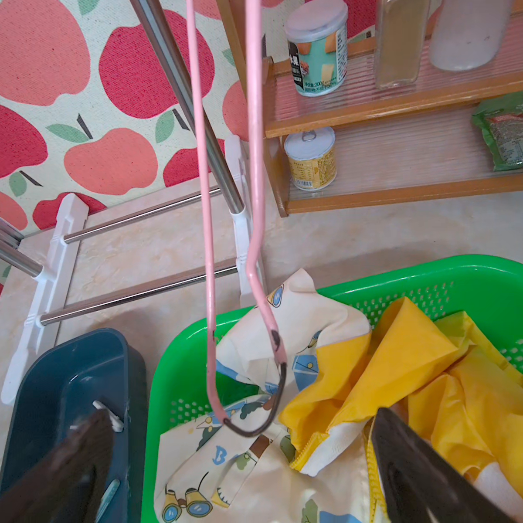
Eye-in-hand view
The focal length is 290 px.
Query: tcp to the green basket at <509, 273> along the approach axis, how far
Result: Around 0.156 m forward.
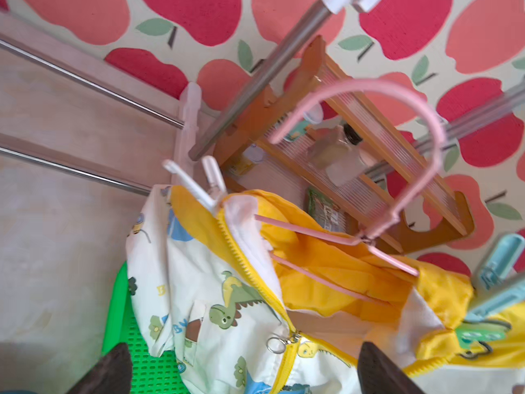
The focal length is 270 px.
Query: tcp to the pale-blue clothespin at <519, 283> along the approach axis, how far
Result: Around 0.051 m forward.
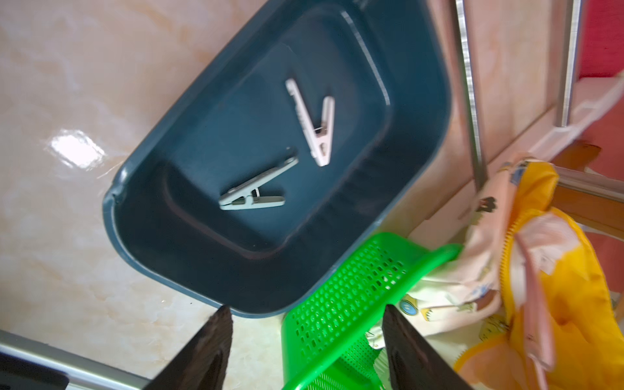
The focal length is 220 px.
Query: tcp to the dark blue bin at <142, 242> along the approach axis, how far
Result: Around 0.052 m forward.
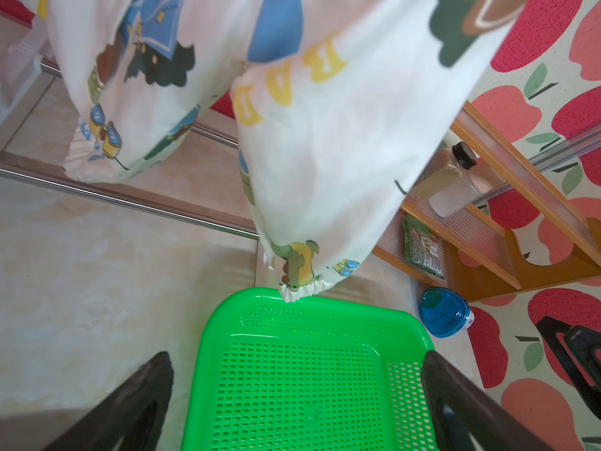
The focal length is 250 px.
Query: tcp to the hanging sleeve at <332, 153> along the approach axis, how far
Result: Around 0.034 m forward.
